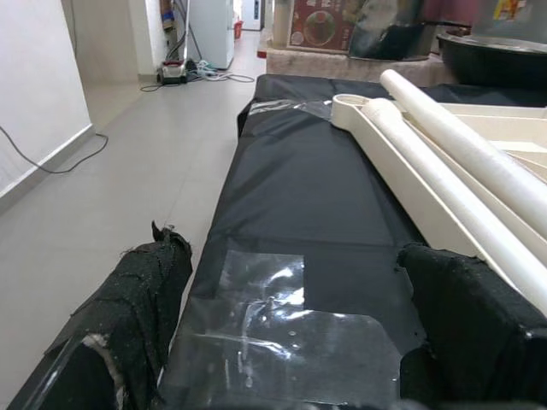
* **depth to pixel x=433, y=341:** 8.6 centimeters
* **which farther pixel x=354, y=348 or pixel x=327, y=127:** pixel x=327, y=127
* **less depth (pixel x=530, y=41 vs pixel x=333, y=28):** pixel x=530, y=41
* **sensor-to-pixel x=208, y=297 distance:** 21.4 centimeters
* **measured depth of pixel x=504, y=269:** 21.9 centimeters
